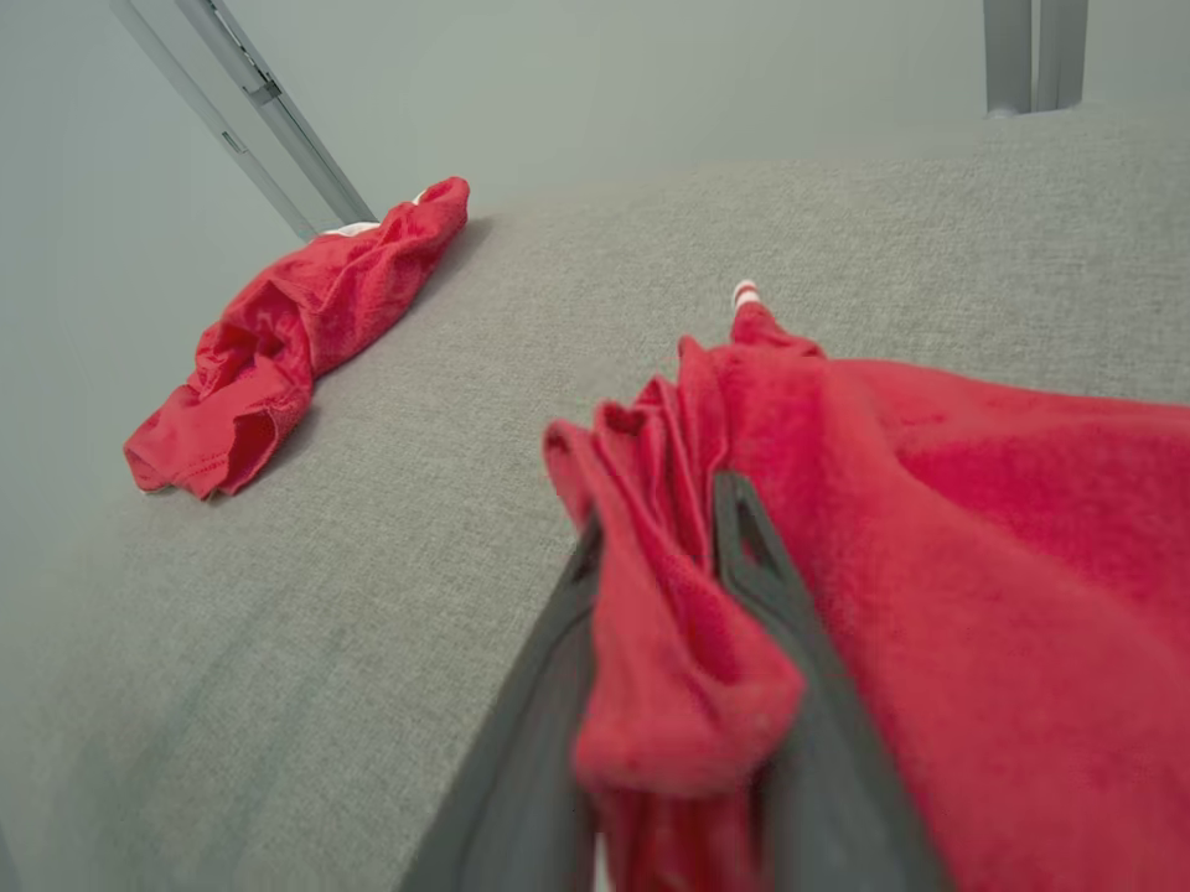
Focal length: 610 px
The span of the garment at (x=334, y=292) from edge to edge is 6.6cm.
At full length, the garment at (x=334, y=292) measures close to 23.5cm.
